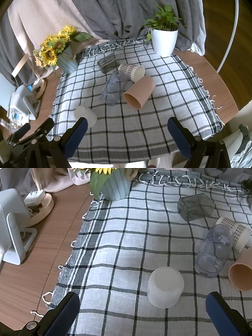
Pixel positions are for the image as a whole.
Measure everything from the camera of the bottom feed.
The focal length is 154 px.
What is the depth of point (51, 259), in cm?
36.2
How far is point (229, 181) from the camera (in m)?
0.51
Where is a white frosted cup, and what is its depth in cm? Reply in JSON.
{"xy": [165, 286], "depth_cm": 24.8}
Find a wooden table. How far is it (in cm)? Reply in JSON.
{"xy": [24, 280], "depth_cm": 32.1}
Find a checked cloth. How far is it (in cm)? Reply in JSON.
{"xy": [119, 242], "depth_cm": 38.1}
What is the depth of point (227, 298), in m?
0.29
